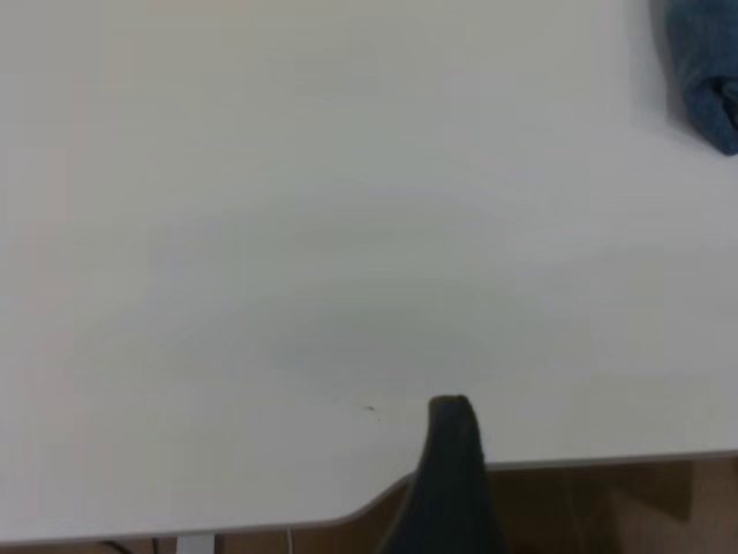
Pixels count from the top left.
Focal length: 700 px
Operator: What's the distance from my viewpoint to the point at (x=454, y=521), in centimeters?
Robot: approximately 8.8 cm
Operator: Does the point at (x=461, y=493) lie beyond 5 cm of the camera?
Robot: yes
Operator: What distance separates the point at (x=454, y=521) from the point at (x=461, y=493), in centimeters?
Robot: approximately 0.7 cm
